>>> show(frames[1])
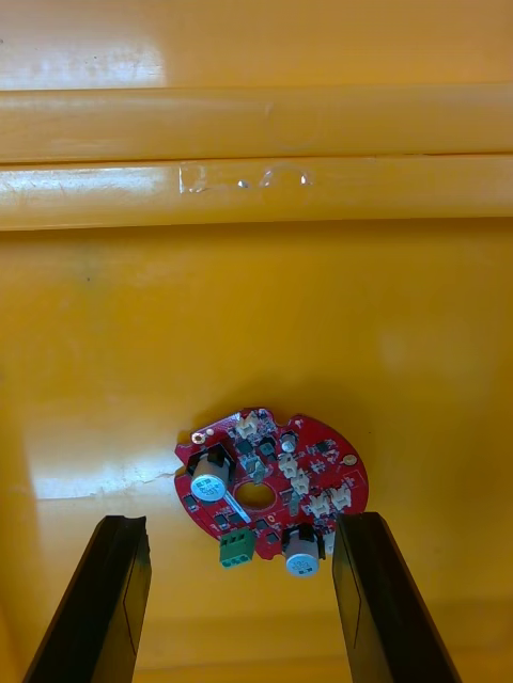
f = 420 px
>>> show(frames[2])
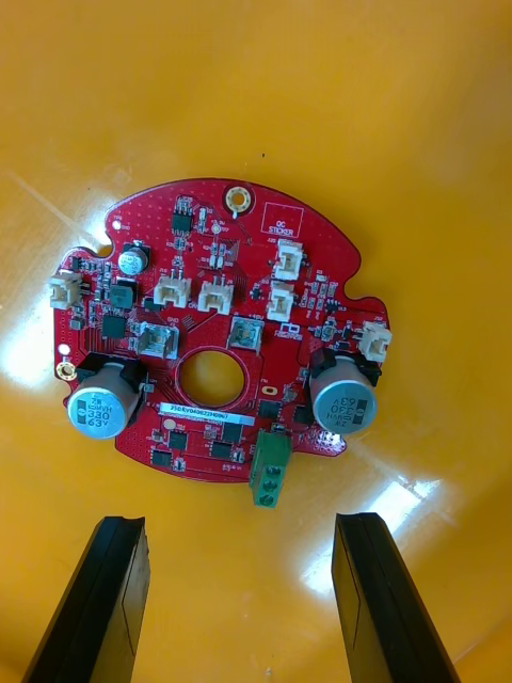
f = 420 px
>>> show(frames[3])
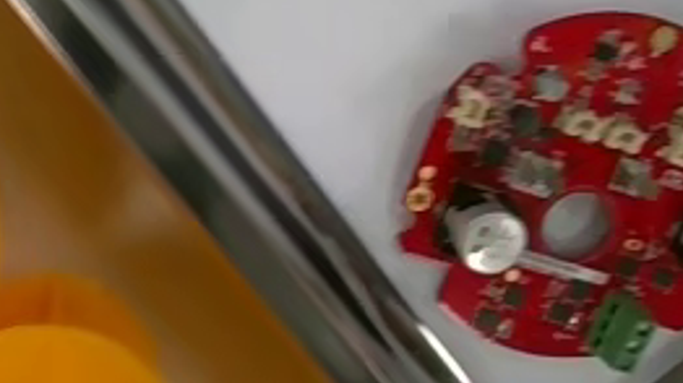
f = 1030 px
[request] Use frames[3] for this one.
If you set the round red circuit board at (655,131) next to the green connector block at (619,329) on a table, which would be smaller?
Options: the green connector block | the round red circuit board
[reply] the green connector block
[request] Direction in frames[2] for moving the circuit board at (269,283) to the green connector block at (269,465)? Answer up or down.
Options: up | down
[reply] down
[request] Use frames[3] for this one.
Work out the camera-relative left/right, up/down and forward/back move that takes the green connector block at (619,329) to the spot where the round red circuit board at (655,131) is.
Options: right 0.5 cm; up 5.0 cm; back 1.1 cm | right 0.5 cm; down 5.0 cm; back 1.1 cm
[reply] right 0.5 cm; up 5.0 cm; back 1.1 cm
